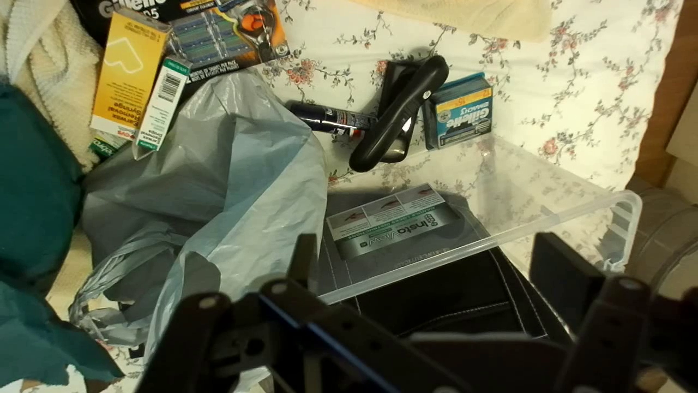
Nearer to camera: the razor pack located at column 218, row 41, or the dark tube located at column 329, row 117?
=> the razor pack
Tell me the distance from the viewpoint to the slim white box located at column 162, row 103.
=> 441mm
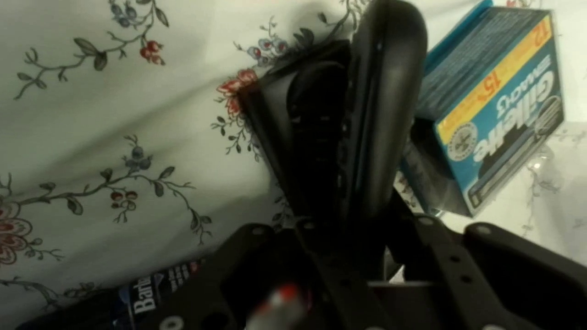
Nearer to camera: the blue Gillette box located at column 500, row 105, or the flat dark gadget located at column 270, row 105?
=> the flat dark gadget
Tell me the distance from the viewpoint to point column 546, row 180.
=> 283mm
